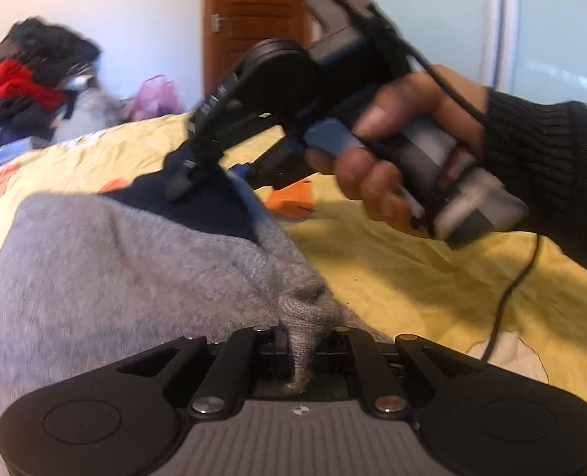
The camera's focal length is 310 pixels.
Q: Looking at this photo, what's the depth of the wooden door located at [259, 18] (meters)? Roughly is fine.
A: 1.97 metres.
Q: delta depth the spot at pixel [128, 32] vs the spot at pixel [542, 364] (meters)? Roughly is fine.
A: 1.48 metres.
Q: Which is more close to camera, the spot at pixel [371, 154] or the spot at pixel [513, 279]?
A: The spot at pixel [371, 154].
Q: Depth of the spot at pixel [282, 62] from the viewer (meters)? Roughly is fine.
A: 0.14 metres.
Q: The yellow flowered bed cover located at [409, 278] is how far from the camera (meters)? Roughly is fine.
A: 0.20 metres.
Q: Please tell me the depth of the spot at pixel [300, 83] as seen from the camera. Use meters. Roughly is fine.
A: 0.16 metres.
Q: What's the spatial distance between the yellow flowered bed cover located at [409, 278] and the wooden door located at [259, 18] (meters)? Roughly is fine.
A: 2.50 metres.
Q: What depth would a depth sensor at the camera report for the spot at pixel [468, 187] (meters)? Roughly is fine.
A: 0.14 metres.
